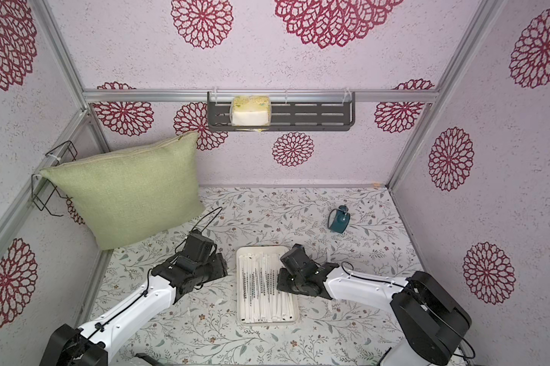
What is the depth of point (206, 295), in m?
0.929
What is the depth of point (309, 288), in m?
0.680
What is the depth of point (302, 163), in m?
1.218
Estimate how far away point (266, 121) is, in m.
0.913
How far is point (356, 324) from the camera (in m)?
0.868
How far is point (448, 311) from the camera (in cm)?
48.3
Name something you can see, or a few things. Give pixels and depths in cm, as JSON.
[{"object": "green cushion", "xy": [152, 187], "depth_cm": 83.4}, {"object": "teal alarm clock", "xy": [342, 216], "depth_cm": 102.3}, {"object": "yellow white sponge box", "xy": [251, 113], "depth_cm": 92.1}]
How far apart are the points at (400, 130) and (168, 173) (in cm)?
88.4
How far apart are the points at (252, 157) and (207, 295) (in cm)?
58.3
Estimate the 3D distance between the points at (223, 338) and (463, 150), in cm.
93.7
